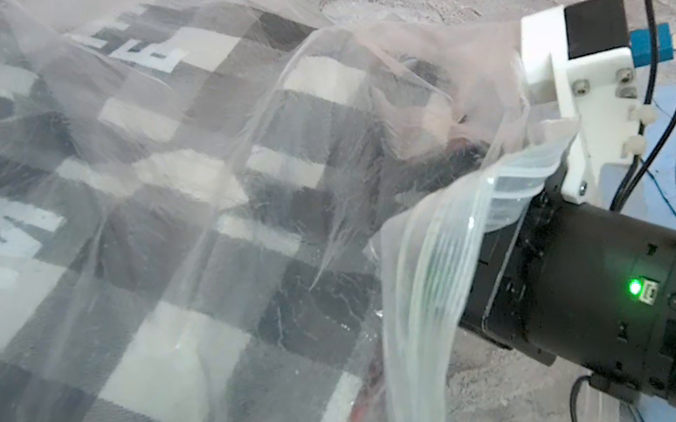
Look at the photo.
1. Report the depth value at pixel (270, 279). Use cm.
25.1 cm
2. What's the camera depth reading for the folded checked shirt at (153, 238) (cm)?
25.9 cm
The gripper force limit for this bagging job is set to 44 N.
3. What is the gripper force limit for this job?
The gripper force limit is 44 N.
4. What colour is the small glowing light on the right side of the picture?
The small light is glowing green.
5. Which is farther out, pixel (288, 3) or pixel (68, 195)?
pixel (288, 3)
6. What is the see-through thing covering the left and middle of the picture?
It is a clear plastic bag.
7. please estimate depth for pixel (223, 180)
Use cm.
28.3 cm
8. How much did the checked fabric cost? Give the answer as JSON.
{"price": null, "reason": "The photo can't show what the fabric cost."}
